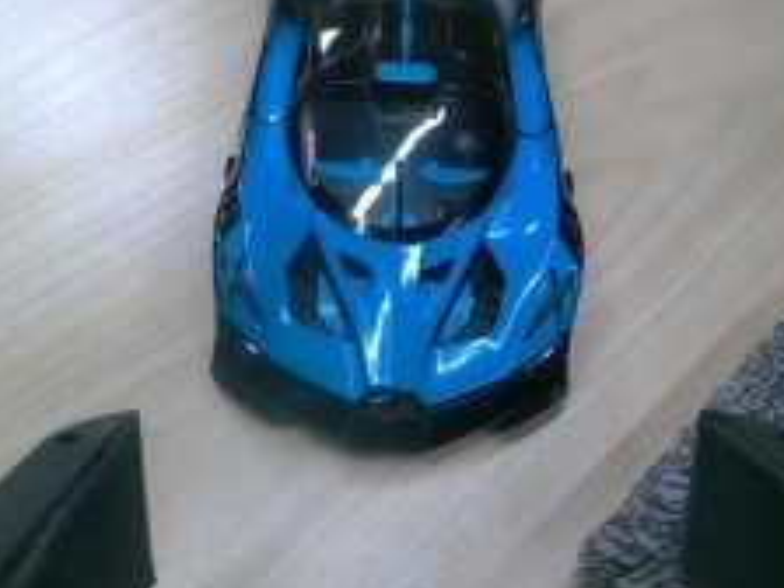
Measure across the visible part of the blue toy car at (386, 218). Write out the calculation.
Real size ≈ 6.5 cm
Opposite edges: (218, 218), (575, 218)
Apparent size = 575 - 218 = 357 px
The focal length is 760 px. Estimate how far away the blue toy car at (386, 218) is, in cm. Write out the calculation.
Distance from the camera = focal length · real size / apparent size = 760 · 6.5 / 357 = 13.8 cm
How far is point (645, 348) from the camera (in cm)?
15.7
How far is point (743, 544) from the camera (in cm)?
7.5
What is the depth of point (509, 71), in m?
0.155
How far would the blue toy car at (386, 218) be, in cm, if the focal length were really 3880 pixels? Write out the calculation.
Distance from the camera = focal length · real size / apparent size = 3880 · 6.5 / 357 = 70.6 cm
